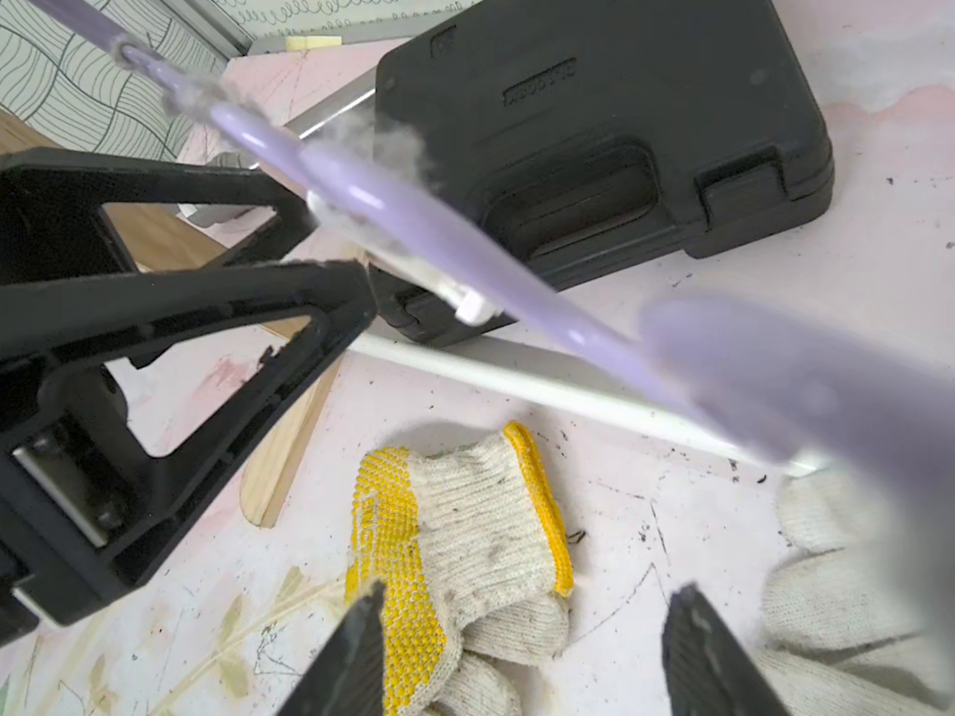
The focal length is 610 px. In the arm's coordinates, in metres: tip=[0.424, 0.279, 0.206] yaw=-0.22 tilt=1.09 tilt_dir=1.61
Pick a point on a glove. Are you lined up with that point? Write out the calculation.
Glove: at (457, 521)
Spot straight below the gripper: (728, 669)
Offset right in the image ~ -0.113 m
Offset up in the image ~ 0.057 m
Image right, in the arm's axes = (cos(yaw), sin(yaw)) = (cos(-0.22), sin(-0.22)) = (0.976, -0.218)
Image up, in the arm's axes = (-sin(yaw), cos(yaw)) = (0.218, 0.976)
Move = offset right * image right + offset up * image up = -0.113 * (0.976, -0.218) + 0.057 * (0.218, 0.976) = (-0.098, 0.080) m
Goal = tip + move = (0.424, 0.279) + (-0.098, 0.080) = (0.326, 0.359) m
Length of the move = sqrt((-0.098)**2 + 0.080**2) = 0.127 m
Lined up (within 0.02 m)? 0.127 >= 0.02, so no
